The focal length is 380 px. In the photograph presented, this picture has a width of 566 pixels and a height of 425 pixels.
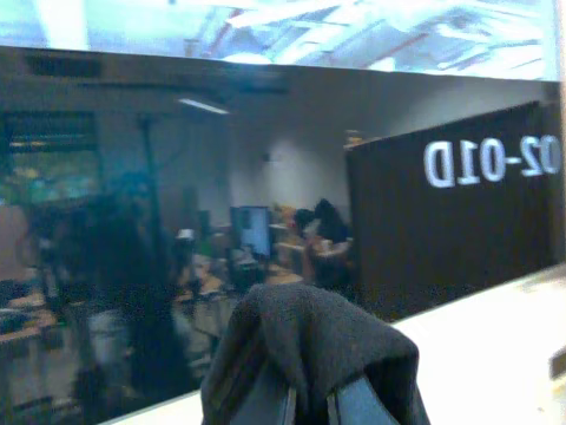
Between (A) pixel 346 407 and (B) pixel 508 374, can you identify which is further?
(B) pixel 508 374

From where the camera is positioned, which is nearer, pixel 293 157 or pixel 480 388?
pixel 293 157

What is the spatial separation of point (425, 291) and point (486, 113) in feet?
1.218

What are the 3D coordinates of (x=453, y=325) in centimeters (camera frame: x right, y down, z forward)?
(30.1, 19.9, 65.1)

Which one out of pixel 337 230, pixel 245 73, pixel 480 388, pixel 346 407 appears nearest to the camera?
pixel 346 407

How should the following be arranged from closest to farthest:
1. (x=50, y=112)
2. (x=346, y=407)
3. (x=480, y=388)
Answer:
(x=346, y=407), (x=50, y=112), (x=480, y=388)

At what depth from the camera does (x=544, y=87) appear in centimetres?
79.7

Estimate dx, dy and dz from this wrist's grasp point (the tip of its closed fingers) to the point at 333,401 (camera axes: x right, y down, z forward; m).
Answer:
(0.001, -0.004, -0.034)

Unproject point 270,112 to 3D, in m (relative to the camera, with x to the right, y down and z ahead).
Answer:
(-0.017, -0.145, 0.560)

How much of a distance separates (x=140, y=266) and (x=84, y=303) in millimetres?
73

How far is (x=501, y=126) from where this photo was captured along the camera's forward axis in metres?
0.729

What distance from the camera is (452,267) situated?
2.245ft

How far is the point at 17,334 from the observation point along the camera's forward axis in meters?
0.437

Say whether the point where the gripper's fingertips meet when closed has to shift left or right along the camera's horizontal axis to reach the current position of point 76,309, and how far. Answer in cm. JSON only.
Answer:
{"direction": "left", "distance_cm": 24.4}

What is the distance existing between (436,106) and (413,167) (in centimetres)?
12.5

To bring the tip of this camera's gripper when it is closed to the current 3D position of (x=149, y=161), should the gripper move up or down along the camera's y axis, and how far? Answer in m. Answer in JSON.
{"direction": "up", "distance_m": 0.098}

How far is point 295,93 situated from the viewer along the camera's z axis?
57.6 centimetres

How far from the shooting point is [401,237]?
0.640 metres

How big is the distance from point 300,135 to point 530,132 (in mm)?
532

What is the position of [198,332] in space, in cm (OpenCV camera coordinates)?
(-10.9, 15.7, 51.2)

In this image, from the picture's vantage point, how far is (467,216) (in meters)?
0.697

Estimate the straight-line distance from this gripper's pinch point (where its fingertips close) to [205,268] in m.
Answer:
0.438

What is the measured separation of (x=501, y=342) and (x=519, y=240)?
0.702 ft

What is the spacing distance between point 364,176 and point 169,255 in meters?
0.320

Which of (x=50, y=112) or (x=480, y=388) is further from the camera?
(x=480, y=388)

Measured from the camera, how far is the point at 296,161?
57.1 cm

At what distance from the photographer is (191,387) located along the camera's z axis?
0.508 metres
